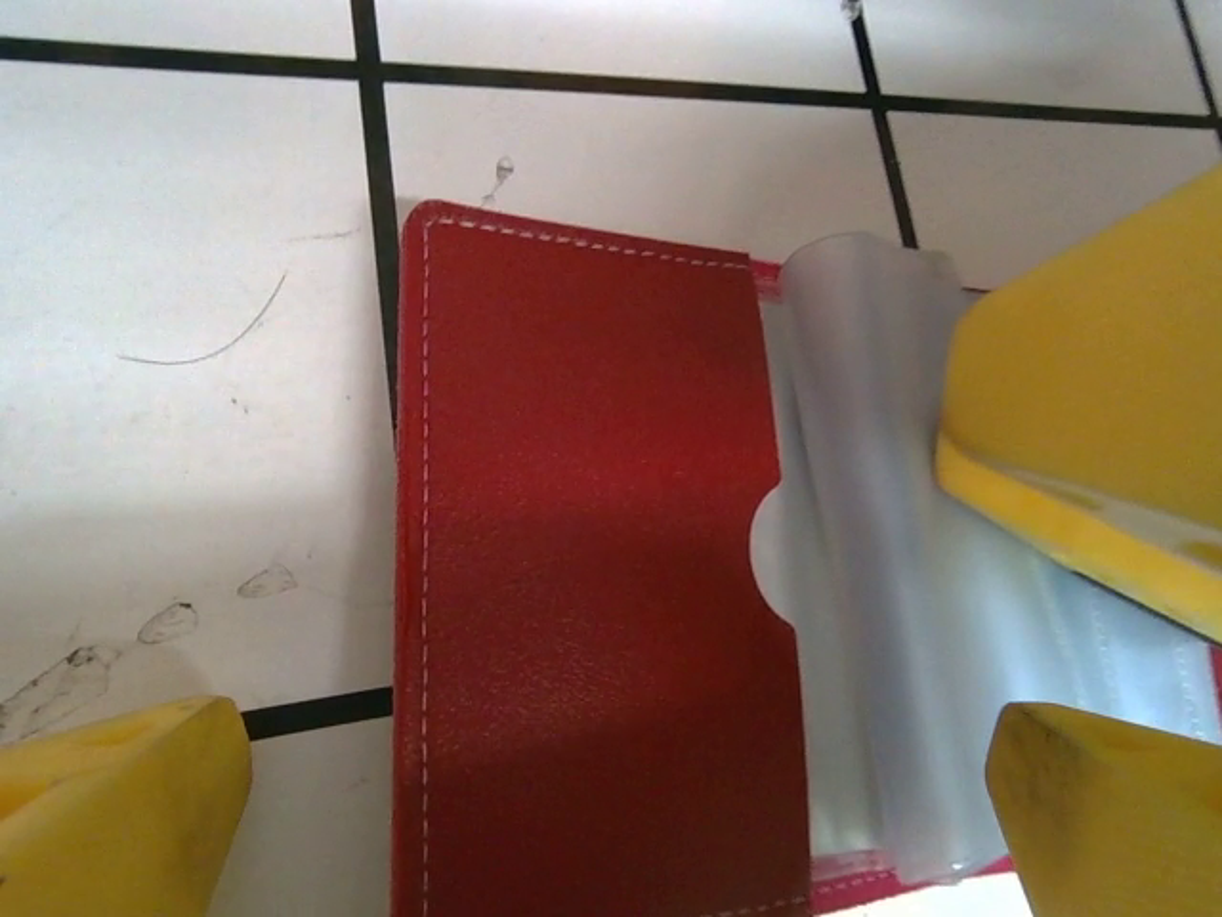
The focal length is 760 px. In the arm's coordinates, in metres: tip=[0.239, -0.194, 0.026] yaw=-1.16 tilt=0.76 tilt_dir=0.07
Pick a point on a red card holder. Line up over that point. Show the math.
Red card holder: pixel (592, 575)
Where the gripper would land: (601, 732)
Error right in the picture ≈ -0.001 m
Error up in the picture ≈ 0.021 m
Picture right, in the arm's axes = (cos(yaw), sin(yaw)) = (cos(-1.16), sin(-1.16)) = (0.399, -0.917)
Picture up, in the arm's axes = (-sin(yaw), cos(yaw)) = (0.917, 0.399)
Move = error right × picture right + error up × picture up = -0.001 × (0.399, -0.917) + 0.021 × (0.917, 0.399) = (0.019, 0.009) m
Target = tip + move = (0.239, -0.194) + (0.019, 0.009) = (0.258, -0.185) m
Distance to move = √(0.019² + 0.009²) = 0.021 m
Lined up before moving (within 0.02 m)? 0.021 ≥ 0.02, so no
